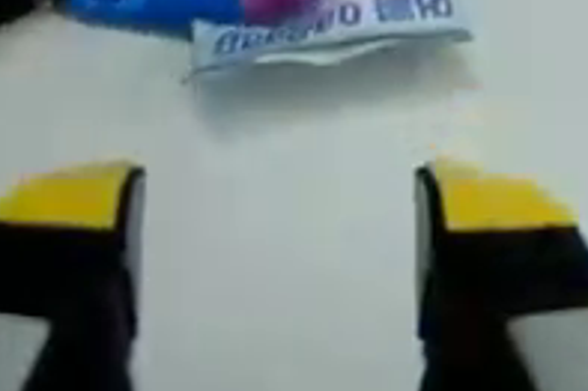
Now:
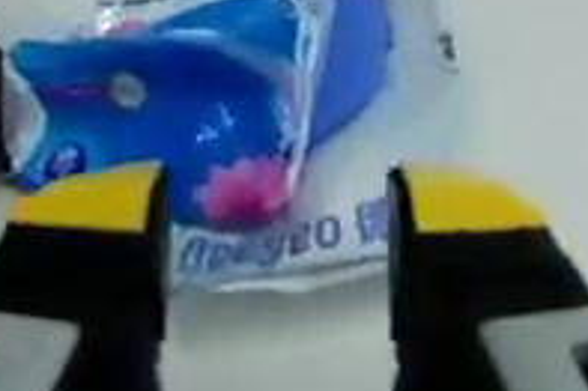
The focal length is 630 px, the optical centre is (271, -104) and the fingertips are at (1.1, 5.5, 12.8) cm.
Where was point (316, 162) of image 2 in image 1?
out of view
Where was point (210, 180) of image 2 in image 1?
out of view
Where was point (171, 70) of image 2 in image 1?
out of view
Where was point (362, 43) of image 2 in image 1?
out of view
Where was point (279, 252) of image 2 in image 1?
[306, 32]
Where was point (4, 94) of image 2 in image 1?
out of view
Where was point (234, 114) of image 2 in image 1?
out of view
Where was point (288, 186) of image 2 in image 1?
out of view
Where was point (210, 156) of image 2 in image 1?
out of view
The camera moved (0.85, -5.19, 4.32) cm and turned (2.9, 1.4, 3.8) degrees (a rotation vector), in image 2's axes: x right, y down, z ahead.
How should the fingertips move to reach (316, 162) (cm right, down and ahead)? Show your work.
Same point in image 1: out of view, so can't triangulate
Depth ≈ 21.1 cm
Right of the camera ≈ 1.6 cm
Down from the camera ≈ 9.6 cm
Offset = (right, down, depth) - fingertips = (1.6, 9.6, 21.1) - (1.1, 5.5, 12.8) = (0.5, 4.1, 8.3) cm
Between the fingers? no
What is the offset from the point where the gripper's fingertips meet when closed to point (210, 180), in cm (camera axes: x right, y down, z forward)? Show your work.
Same point in image 1: out of view, so can't triangulate
Depth ≈ 19.8 cm
Right of the camera ≈ -2.1 cm
Down from the camera ≈ 9.7 cm
Offset = (right, down, depth) - fingertips = (-2.1, 9.7, 19.8) - (1.1, 5.5, 12.8) = (-3.2, 4.2, 7.0) cm
Between the fingers? no
